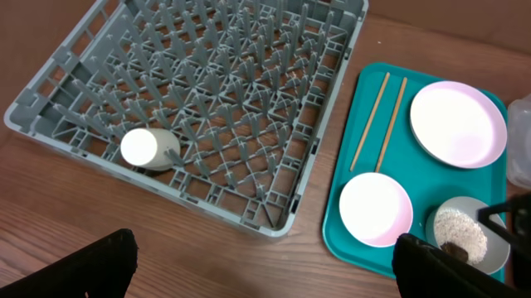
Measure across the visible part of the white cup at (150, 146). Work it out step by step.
Physical size ≈ 6.5 cm
Endpoints: (149, 169), (151, 128)
Apparent size = √((151 - 149)² + (169 - 128)²) = 41 px
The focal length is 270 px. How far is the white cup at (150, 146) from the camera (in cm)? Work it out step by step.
Depth = focal length · physical size / apparent size = 270 · 6.5 / 41 = 42.8 cm
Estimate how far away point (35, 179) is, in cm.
49.4
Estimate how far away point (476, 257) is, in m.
0.439
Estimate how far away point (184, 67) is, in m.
0.510
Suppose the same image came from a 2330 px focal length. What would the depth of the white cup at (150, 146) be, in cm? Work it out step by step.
Depth = focal length · physical size / apparent size = 2330 · 6.5 / 41 = 369.4 cm
